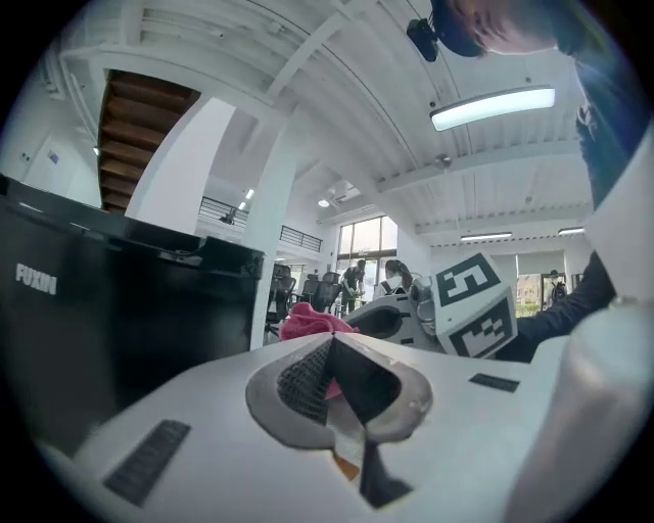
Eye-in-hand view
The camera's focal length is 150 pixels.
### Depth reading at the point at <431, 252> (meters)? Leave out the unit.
4.77

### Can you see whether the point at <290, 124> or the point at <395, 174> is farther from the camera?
point at <395, 174>

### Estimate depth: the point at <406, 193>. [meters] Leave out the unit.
2.45

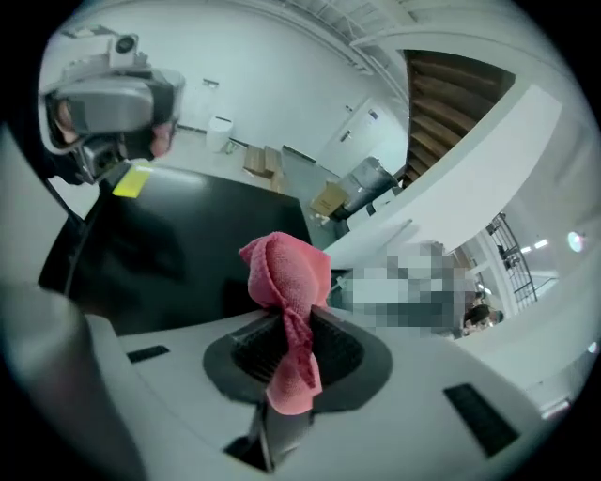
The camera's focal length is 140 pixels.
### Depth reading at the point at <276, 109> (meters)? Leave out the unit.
2.19

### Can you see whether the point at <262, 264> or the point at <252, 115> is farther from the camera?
point at <252, 115>

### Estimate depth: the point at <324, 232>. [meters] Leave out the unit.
1.98

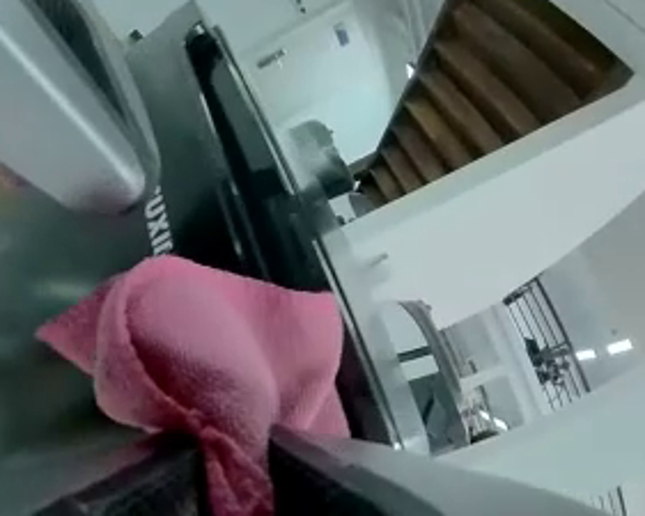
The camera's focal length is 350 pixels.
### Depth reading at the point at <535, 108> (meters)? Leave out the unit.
1.97

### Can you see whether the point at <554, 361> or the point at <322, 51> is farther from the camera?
point at <554, 361>

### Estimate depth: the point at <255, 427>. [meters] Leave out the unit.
0.09

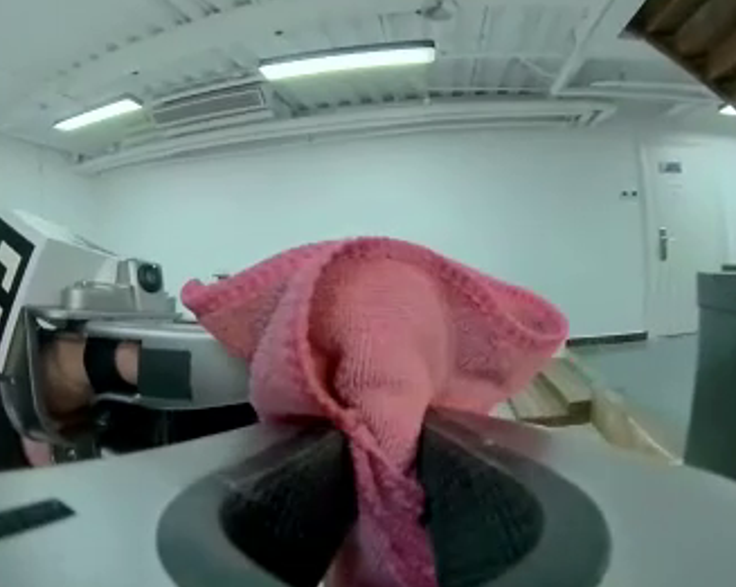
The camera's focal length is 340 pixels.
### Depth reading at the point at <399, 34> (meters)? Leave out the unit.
2.03

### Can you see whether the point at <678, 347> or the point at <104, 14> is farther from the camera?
point at <678, 347>

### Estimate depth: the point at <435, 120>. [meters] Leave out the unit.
2.85

